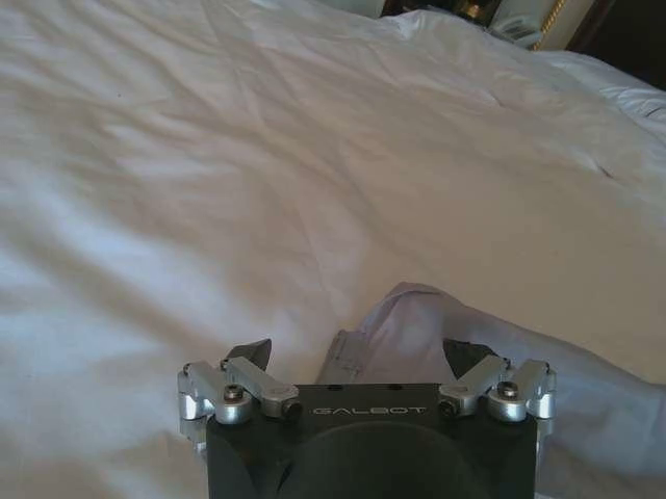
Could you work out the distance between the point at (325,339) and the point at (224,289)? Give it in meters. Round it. around 0.07 m
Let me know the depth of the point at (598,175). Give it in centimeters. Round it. around 66 cm
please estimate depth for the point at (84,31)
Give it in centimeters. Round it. around 48 cm
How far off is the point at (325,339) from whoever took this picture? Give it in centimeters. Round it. around 25 cm
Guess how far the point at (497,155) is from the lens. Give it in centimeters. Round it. around 60 cm
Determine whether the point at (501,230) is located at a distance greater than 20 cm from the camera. yes
